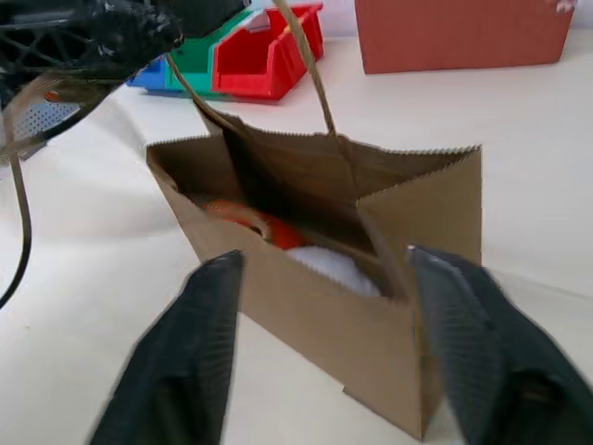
Input: What's the length of the vector from the spot at pixel [267, 87] to the spot at pixel [478, 308] in inches? Roughly is fine. Reply in plain English.
Output: Around 19 inches.
Input: Estimate the real-world distance between the spot at pixel [425, 16] and the spot at pixel [460, 70]. (Unit: inches) Roughly is fine. Reply in plain English.
Output: About 3 inches, straight-line.
Input: How far would I have to move to get from the spot at pixel [446, 277] to the spot at pixel [261, 84] in a straight line in inches? Roughly is fine. Reply in plain English.
Output: Around 19 inches, point to point.
Input: Tell me the distance between the camera and the spot at pixel [446, 277]. (Unit: inches) Roughly is fine. Reply in plain English.
Output: The spot at pixel [446, 277] sits about 3 inches away.
Input: How much further from the camera does the spot at pixel [425, 16] appear to be than the spot at pixel [472, 297] in inches? Roughly is fine. Reply in plain English.
Output: 14 inches.
Input: depth of the spot at pixel [460, 70]
(Unit: inches) Roughly is fine. Reply in plain English.
Output: 18 inches.
Input: Work out whether the spot at pixel [261, 84] or the spot at pixel [478, 308] is the more distant one. Reply in plain English.
Output: The spot at pixel [261, 84], I'd say.
